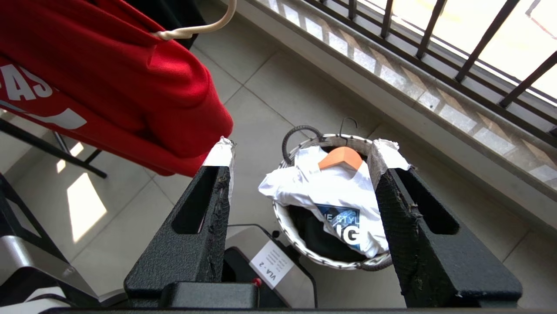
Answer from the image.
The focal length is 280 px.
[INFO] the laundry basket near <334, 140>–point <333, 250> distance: 27.3 cm
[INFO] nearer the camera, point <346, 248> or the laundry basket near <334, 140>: Point <346, 248>
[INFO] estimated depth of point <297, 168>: 70.1 cm
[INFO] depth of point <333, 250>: 62.6 cm
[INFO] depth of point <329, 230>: 62.4 cm
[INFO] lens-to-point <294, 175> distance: 69.5 cm
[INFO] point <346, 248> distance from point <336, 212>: 8.0 cm
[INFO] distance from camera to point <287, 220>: 68.6 cm
